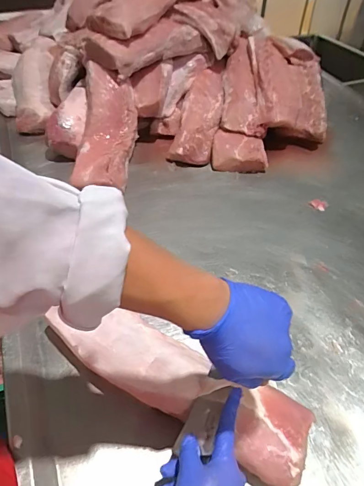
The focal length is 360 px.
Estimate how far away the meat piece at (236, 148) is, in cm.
95.0
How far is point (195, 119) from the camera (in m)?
0.98
